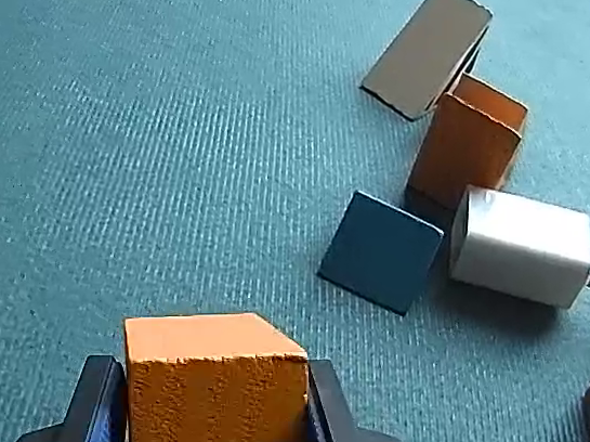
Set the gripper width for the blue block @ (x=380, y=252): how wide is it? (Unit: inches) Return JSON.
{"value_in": 1.2}
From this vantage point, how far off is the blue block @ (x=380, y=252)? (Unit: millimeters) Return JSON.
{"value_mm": 187}
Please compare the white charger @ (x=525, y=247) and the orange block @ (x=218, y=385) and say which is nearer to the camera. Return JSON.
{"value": "orange block"}
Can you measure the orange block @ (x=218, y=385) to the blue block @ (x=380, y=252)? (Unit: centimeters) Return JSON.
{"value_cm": 9.9}
